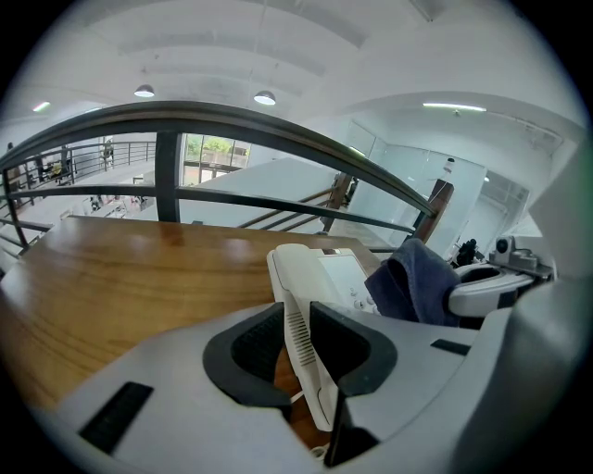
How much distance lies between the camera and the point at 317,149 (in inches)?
13.90

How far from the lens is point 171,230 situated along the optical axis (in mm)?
274

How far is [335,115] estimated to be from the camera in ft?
9.596

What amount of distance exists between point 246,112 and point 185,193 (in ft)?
0.868

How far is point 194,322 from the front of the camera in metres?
0.155

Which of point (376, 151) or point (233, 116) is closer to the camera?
point (233, 116)

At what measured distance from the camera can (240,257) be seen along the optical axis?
0.926 ft

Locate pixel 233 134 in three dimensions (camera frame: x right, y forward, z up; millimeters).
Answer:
(-152, 275, 245)

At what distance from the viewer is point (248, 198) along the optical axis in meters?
0.395

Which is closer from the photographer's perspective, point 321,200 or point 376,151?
point 321,200

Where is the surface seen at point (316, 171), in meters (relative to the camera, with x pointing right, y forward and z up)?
(0.306, 2.115, 1.043)

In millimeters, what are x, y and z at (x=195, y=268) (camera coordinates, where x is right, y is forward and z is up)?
(-188, 224, -61)

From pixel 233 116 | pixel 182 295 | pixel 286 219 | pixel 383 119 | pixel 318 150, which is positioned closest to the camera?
pixel 182 295

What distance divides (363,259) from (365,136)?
184.47 inches

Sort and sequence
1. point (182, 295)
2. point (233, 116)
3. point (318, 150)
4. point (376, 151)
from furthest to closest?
point (376, 151) → point (318, 150) → point (233, 116) → point (182, 295)

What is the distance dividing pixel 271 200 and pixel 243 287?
281mm

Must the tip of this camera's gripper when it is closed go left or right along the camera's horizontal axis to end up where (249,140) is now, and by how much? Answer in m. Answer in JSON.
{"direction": "left", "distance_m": 0.125}

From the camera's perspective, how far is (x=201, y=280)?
0.690ft

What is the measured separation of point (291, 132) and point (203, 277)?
380 mm

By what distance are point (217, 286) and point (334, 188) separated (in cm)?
239.5

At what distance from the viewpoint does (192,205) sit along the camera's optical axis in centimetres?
167.1

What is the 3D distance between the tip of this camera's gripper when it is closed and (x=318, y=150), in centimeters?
38.8

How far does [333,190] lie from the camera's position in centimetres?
229.9

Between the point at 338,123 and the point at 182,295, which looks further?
the point at 338,123

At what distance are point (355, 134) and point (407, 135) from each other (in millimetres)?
1609

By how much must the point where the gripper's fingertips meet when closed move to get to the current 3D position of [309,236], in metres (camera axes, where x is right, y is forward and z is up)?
(0.028, 0.320, 0.053)

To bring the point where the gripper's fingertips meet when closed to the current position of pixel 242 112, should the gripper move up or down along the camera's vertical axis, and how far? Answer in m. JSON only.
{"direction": "up", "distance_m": 0.343}
